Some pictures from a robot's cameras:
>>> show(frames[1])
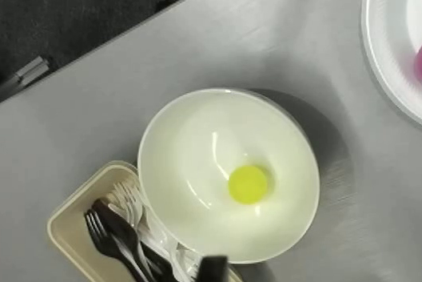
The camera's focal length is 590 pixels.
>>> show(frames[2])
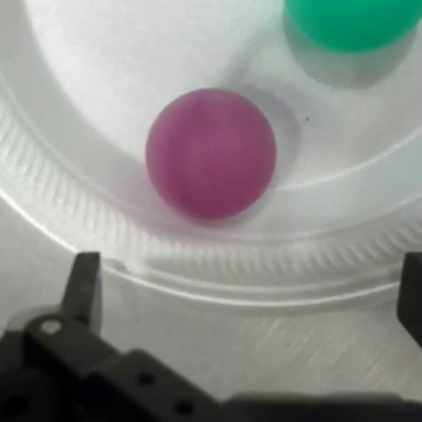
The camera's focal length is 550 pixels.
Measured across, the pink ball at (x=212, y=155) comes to 4 centimetres.
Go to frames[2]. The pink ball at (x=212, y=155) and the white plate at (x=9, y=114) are 7 centimetres apart.
